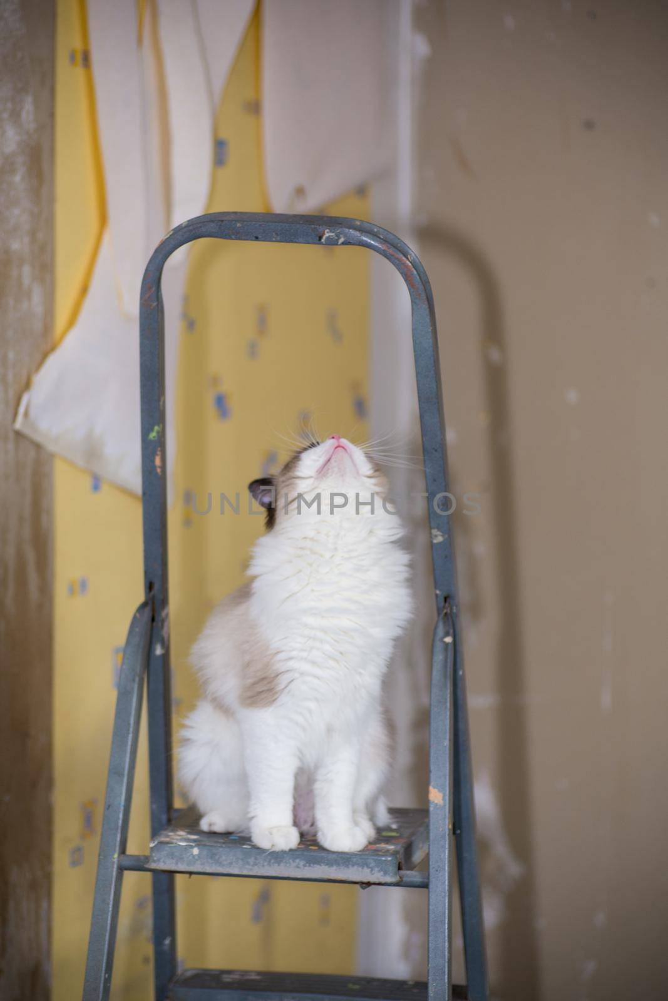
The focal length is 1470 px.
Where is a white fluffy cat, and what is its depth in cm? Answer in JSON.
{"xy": [302, 663], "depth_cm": 183.0}
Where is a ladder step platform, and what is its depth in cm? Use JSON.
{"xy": [297, 861], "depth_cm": 176.8}
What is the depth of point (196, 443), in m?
2.385
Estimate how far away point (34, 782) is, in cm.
212.5
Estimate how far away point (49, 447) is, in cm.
213.7
